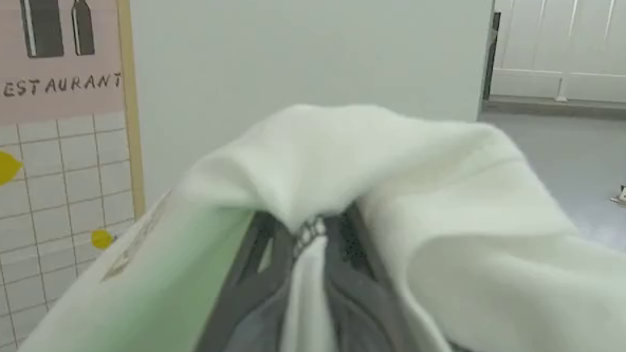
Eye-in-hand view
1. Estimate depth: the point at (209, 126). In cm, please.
Depth: 104.9 cm.
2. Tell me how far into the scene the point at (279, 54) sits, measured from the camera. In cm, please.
110.1 cm.
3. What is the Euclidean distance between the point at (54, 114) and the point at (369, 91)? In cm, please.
roughly 79.3 cm
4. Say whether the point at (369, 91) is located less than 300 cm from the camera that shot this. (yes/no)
yes
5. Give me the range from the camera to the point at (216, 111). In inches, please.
The camera is 41.3 in from the point at (216, 111).
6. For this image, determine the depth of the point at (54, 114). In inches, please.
That's 27.4 in.
